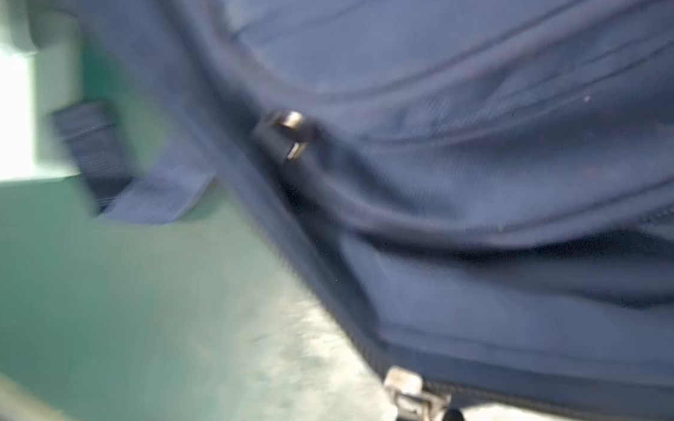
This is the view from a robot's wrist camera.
- farther from camera: the point at (325,344) or the point at (22,263)?
= point at (22,263)
- Would you say the point at (323,395) lies more than 0.3 meters from where the camera is? Write 1 for yes and 0 for no.
= 0
- Which one is closer to the lens, the point at (10,56) or the point at (12,311), in this image?
= point at (10,56)
- Looking at this photo, what's the depth of the point at (179,175) (m)? Leave out the unit.
= 0.225
- What's the depth to the point at (132,304) (m)? Leave out the unit.
= 0.247
- Please give distance of the point at (22,263) from the point at (132,304). (in m) Leave out the unit.
= 0.079
